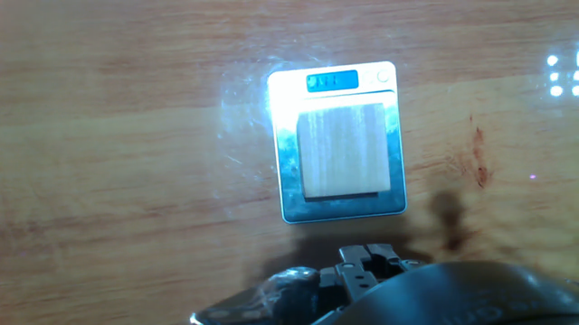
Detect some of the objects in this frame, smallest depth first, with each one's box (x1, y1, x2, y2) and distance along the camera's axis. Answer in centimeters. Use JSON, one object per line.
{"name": "wooden square block", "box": [297, 104, 391, 198], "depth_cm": 28.1}
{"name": "silver digital scale", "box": [268, 61, 407, 223], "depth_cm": 28.2}

